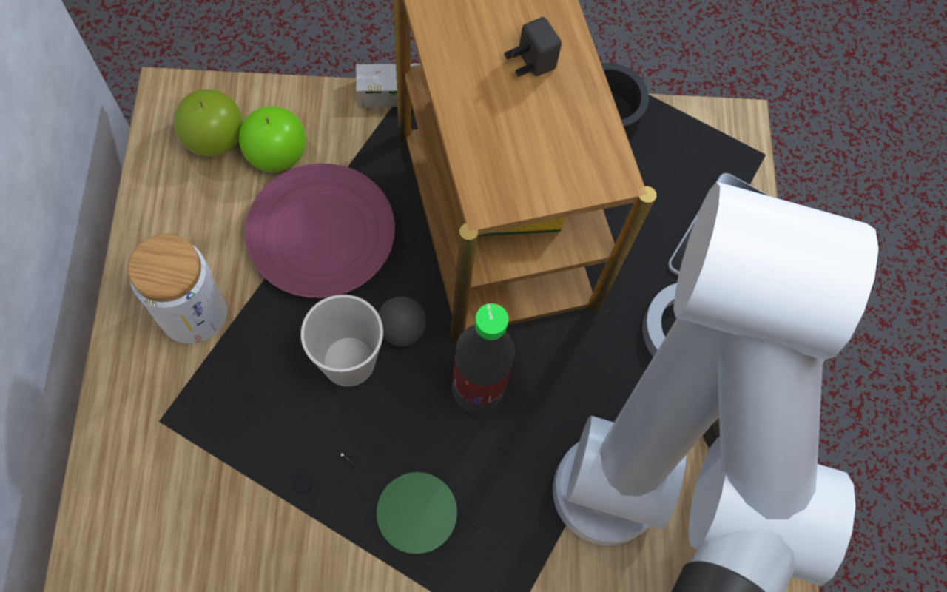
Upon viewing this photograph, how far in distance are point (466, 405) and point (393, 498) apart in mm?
130

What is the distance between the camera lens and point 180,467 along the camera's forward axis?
1031 millimetres

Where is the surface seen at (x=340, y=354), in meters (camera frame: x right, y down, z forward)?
(-0.153, 0.067, 1.084)

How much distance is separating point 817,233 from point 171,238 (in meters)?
0.667

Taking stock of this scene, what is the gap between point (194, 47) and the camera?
2.055m

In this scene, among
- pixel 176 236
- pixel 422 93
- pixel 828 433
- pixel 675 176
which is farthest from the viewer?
pixel 828 433

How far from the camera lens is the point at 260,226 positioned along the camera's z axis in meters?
1.125

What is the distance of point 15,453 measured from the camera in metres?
1.046

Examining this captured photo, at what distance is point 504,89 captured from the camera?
0.896 meters

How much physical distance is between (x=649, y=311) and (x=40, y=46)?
0.760m

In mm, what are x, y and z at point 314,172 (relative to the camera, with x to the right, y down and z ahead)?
(-195, -152, 1151)

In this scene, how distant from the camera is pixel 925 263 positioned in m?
1.954

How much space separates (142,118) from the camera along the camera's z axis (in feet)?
3.902

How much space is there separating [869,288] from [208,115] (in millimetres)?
812

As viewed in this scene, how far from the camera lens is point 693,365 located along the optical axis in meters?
0.660

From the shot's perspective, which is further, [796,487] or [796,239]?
[796,487]

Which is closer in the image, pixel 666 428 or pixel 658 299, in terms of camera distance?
pixel 666 428
